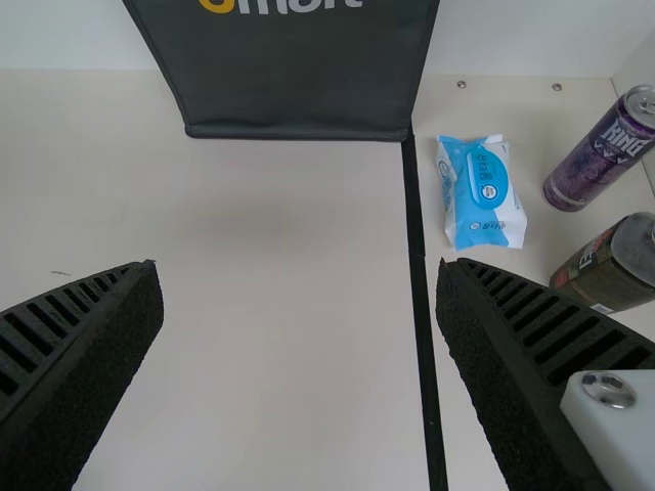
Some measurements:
<question>please estimate depth for the dark can seen at (x=614, y=269)
A: 18.6 cm
B: 34.4 cm</question>
<answer>B: 34.4 cm</answer>
<question>please estimate depth for the purple can seen at (x=600, y=150)
A: 40.7 cm
B: 88.6 cm</question>
<answer>A: 40.7 cm</answer>
<question>please estimate depth for the surface at (x=624, y=162)
A: 40.0 cm
B: 24.7 cm</question>
<answer>A: 40.0 cm</answer>
<question>please estimate depth for the surface at (x=412, y=427)
A: 12.6 cm
B: 70.4 cm
C: 39.6 cm
D: 22.3 cm</question>
<answer>C: 39.6 cm</answer>
<question>please estimate depth for the surface at (x=47, y=24)
A: 52.3 cm
B: 12.5 cm
C: 25.6 cm</question>
<answer>A: 52.3 cm</answer>
<question>please estimate depth for the surface at (x=447, y=236)
A: 97.0 cm
B: 48.3 cm</question>
<answer>B: 48.3 cm</answer>
